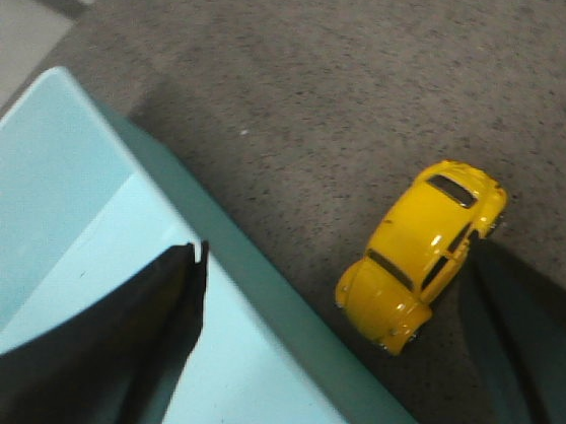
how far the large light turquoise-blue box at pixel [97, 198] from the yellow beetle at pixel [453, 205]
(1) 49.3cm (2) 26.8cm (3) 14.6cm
2
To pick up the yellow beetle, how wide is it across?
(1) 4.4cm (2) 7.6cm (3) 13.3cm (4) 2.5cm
1
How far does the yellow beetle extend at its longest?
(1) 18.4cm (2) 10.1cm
2
